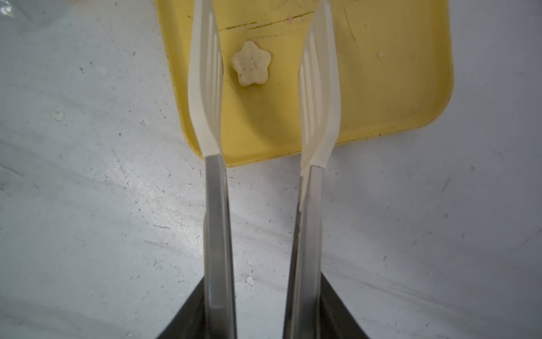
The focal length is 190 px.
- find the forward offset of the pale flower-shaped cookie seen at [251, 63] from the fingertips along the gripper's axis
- About 10.3 centimetres.
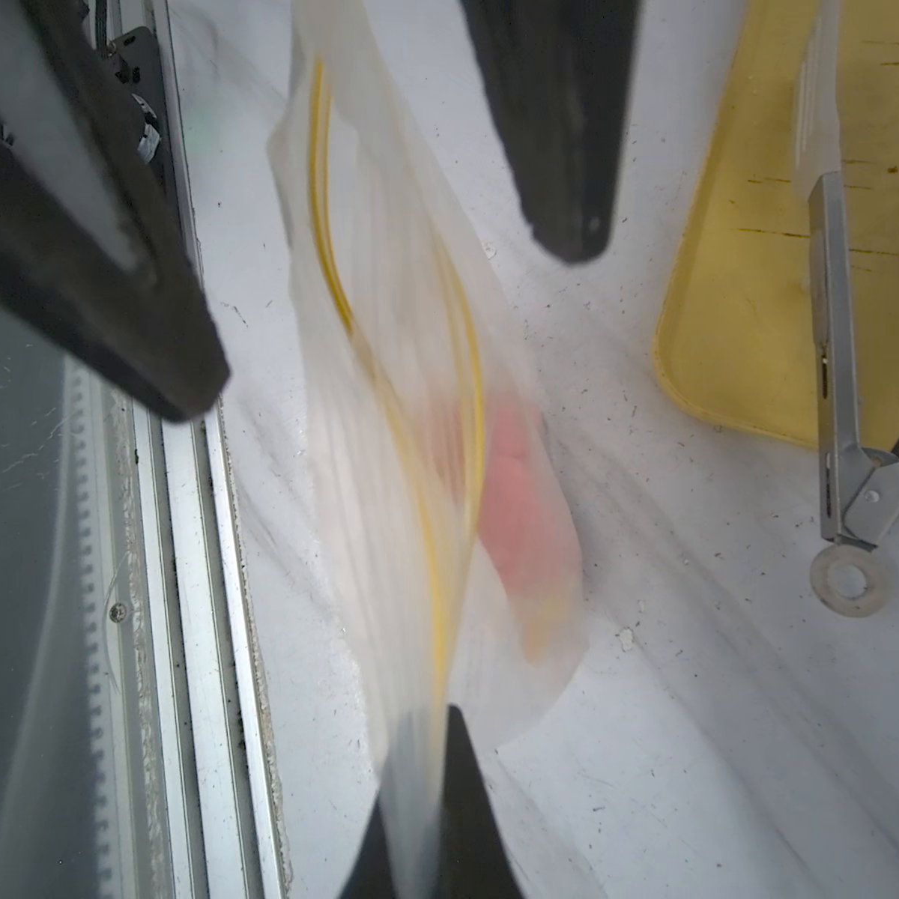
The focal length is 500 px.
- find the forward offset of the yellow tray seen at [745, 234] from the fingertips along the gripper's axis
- About 20.8 centimetres.
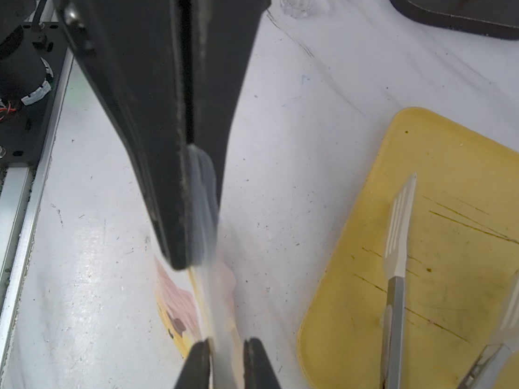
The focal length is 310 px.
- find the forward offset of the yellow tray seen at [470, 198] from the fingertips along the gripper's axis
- About 22.1 centimetres.
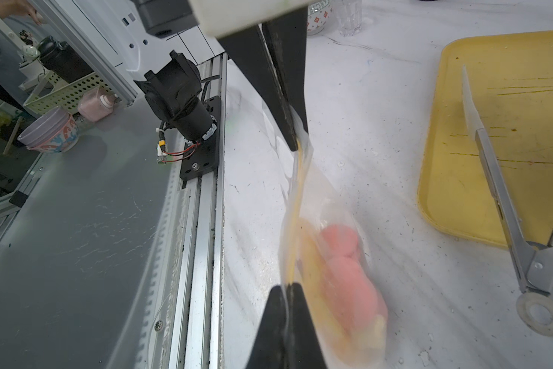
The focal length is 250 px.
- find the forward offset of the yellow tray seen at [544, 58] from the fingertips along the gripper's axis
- About 28.5 centimetres.
